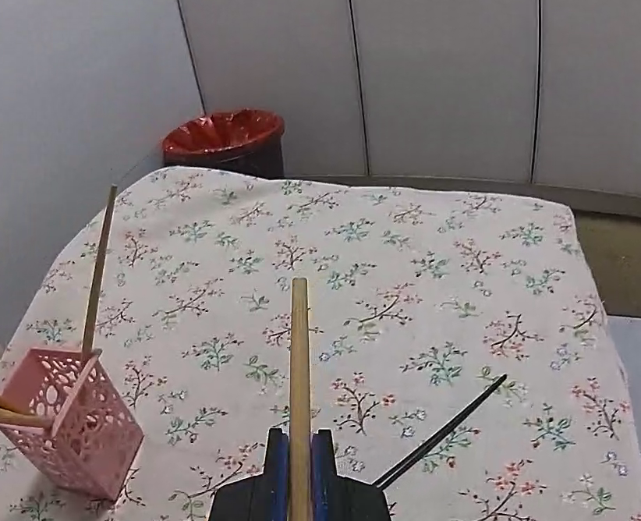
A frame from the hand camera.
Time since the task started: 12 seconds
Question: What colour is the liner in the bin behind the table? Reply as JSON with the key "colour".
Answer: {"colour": "red"}

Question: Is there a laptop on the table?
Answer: No, there isn't.

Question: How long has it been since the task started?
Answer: It has been 12 seconds since the task started.

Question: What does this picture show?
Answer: Your gripper is holding a wooden stick over a table with a floral cloth, with a black stick and a patterned holder containing more sticks nearby.

Question: Depth reading at the spot at (474,405) in centimetres? A rough figure will do. Digits only.
Answer: 35

Question: From the camera, how far is the spot at (299,365) in centimetres? A rough figure will do. Digits only.
Answer: 15

